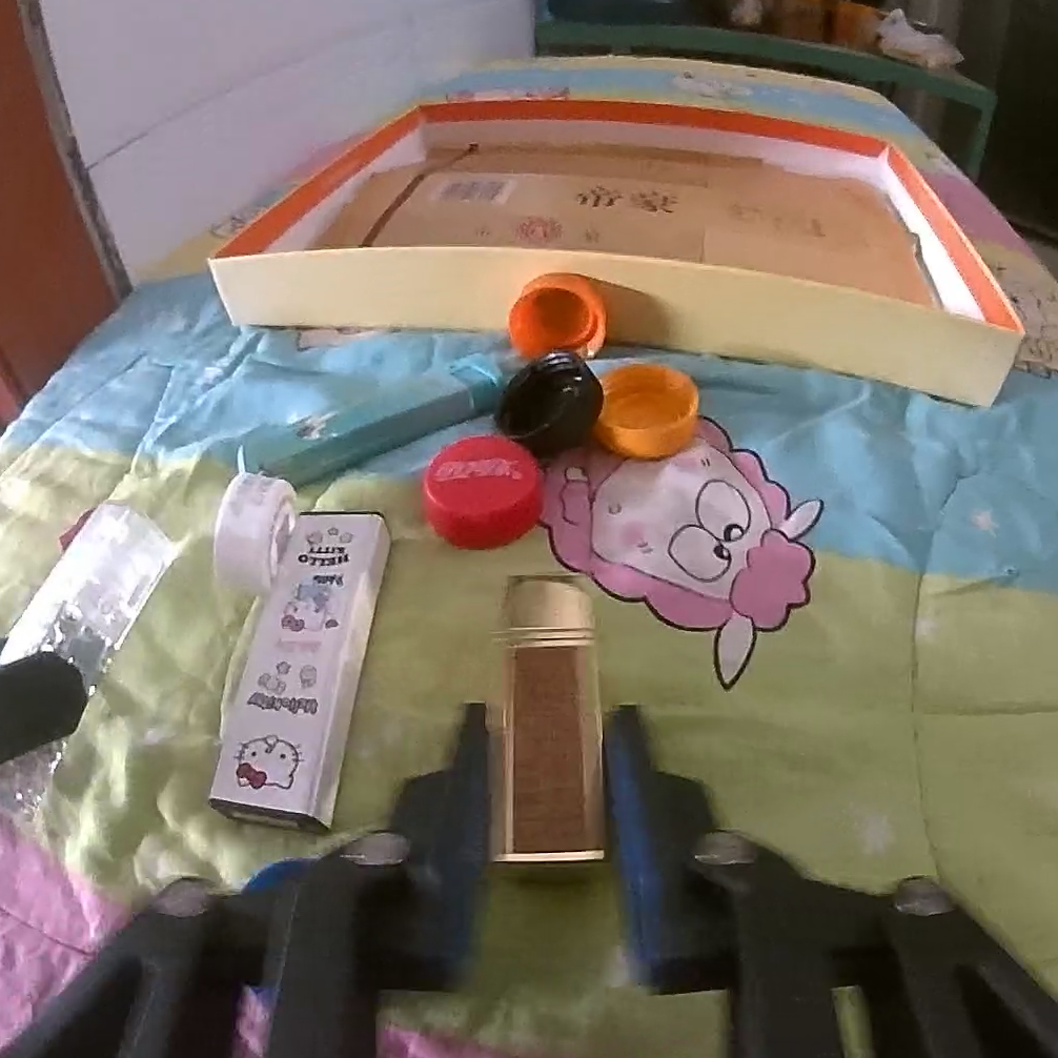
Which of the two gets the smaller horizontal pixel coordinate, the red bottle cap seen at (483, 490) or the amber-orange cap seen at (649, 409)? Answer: the red bottle cap
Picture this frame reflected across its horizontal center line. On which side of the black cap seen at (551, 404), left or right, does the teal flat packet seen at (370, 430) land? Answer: left
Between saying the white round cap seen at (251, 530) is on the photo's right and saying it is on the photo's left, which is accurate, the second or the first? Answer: the second
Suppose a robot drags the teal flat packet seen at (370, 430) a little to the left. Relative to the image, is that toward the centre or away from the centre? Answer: away from the centre
